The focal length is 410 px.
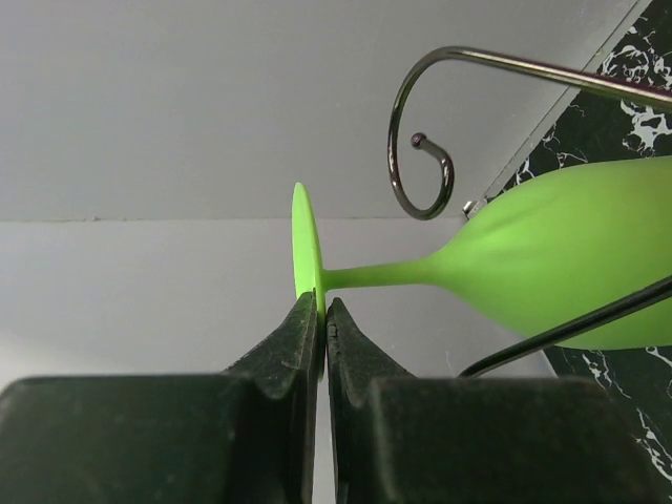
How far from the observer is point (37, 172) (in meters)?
0.426

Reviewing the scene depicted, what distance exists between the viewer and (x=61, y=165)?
1.400ft

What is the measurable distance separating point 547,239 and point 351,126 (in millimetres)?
366

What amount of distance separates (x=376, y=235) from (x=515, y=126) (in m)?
0.227

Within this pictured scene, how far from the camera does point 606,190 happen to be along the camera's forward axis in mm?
139

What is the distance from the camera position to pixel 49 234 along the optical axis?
46.6 cm

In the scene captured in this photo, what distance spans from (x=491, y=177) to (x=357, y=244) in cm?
21.5

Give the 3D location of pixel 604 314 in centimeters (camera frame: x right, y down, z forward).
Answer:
(8.6, 1.9, 12.7)

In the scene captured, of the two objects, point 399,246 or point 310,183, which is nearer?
point 310,183

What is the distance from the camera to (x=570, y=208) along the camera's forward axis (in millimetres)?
140

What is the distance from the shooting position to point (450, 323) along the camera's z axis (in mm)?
535

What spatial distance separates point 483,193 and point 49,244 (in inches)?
22.51

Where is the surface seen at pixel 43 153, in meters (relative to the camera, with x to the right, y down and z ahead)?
(-0.288, -0.102, 0.412)

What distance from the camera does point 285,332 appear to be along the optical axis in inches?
4.16

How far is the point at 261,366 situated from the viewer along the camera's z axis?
0.083m

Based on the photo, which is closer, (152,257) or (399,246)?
(152,257)

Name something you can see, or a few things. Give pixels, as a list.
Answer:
- lime green wine glass (567, 252)

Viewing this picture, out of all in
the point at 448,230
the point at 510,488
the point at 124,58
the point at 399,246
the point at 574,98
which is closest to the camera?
the point at 510,488
